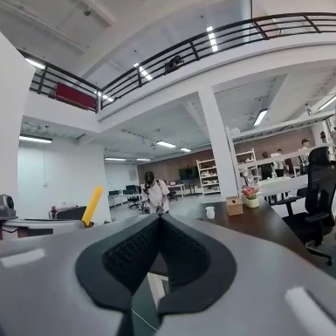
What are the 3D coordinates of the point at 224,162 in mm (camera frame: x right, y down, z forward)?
(711, -68, 1582)

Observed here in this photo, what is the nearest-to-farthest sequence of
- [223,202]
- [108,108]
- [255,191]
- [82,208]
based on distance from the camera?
[255,191], [223,202], [108,108], [82,208]

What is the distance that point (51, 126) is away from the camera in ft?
6.563

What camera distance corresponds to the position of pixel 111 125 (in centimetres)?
241.4

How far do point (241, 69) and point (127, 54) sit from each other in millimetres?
4534

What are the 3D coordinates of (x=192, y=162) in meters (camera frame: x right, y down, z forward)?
(1.028, -0.251, 5.476)

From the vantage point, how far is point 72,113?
84.16 inches

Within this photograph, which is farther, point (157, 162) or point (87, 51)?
point (157, 162)

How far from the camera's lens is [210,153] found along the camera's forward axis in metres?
5.062

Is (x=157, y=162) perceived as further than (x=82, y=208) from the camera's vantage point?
Yes

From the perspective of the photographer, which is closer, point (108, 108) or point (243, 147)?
point (108, 108)

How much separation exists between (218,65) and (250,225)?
1947 mm

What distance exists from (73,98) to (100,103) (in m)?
0.669

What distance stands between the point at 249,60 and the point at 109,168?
210.86 inches

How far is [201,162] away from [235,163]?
367.5 cm

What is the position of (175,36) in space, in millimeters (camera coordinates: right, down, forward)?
(311, -4472, 3258)

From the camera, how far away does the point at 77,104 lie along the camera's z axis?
7.951 feet

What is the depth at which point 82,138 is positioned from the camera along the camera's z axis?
3101 millimetres

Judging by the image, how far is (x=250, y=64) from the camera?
1.306m

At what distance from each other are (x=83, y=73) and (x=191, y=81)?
12.382ft

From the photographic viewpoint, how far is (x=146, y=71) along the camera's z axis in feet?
7.823

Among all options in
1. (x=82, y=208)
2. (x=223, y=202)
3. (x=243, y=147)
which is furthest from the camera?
(x=243, y=147)

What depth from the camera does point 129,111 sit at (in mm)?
2195
